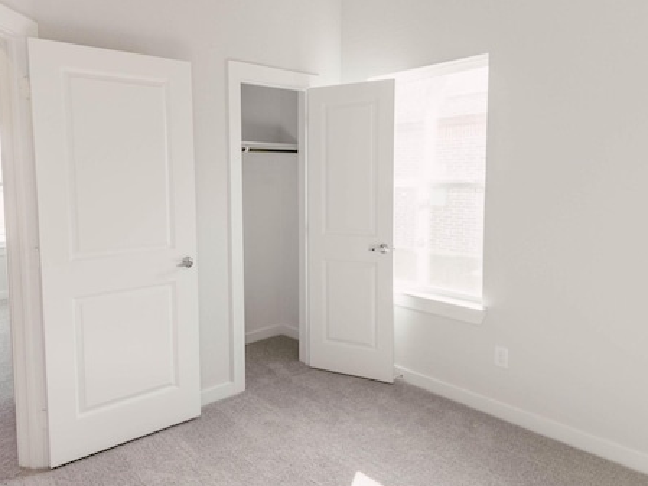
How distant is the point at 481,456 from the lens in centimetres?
260

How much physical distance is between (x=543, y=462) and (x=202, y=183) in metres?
2.42

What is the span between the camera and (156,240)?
2684 mm

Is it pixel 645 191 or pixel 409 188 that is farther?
pixel 409 188

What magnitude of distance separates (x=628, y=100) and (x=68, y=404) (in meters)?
3.13

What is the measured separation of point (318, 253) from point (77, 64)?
2020 mm

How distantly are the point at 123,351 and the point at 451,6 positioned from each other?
2.82 metres

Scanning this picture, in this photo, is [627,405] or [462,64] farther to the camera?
[462,64]

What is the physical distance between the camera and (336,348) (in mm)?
3669

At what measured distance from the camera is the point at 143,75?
8.36ft

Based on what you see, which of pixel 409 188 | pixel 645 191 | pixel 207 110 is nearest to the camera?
pixel 645 191

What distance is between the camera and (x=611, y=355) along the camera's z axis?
2.60 meters

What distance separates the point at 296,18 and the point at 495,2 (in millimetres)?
1337

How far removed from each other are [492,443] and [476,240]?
3.93 ft

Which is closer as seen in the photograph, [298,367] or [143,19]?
[143,19]

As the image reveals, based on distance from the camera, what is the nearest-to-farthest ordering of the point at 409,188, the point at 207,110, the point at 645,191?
the point at 645,191
the point at 207,110
the point at 409,188

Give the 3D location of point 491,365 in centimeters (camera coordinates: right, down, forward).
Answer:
(101, 75, 308)

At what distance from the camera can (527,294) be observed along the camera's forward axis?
2.89 m

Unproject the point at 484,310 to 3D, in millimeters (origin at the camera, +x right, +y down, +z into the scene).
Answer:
(971, 413, 3082)

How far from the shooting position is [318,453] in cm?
259

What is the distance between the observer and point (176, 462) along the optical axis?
8.13ft

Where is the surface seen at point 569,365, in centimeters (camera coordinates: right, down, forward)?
(131, 66, 274)

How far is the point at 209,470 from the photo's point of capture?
2.41 metres
